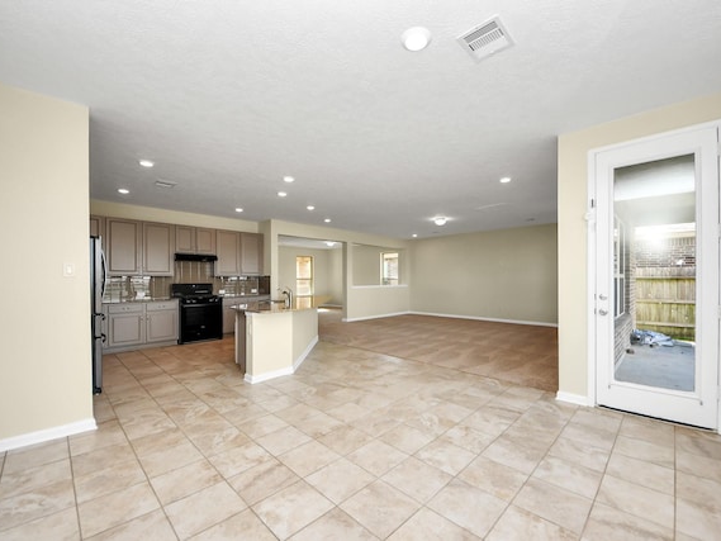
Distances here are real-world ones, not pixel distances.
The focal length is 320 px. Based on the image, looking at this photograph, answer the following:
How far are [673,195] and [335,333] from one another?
5800mm

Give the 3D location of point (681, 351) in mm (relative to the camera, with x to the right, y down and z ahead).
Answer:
(2652, 668, 2570)

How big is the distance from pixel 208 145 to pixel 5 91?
4.58ft

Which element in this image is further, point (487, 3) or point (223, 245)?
point (223, 245)

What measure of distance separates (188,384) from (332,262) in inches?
401

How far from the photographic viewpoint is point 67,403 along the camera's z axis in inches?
100

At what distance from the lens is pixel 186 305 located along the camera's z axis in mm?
6027

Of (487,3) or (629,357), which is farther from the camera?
(629,357)

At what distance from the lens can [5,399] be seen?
7.66ft

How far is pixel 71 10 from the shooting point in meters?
1.70

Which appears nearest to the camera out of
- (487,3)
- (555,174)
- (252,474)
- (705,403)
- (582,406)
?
(487,3)

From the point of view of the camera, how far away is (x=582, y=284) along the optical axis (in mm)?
2975

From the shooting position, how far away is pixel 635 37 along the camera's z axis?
5.91ft

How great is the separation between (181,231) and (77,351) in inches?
163

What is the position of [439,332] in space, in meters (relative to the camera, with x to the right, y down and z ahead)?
(1.78, 1.39, 7.14)

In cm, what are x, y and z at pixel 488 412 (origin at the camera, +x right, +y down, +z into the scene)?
(118, 130, 289)

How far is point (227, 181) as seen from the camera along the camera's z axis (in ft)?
14.9

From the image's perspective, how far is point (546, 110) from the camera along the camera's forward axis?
8.64ft

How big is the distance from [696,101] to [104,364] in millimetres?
7238

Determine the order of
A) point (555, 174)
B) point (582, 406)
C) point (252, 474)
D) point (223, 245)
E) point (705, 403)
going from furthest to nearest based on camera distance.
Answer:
1. point (223, 245)
2. point (555, 174)
3. point (582, 406)
4. point (705, 403)
5. point (252, 474)

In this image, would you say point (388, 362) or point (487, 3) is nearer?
point (487, 3)

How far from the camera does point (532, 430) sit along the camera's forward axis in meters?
2.54

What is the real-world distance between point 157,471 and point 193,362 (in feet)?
9.28
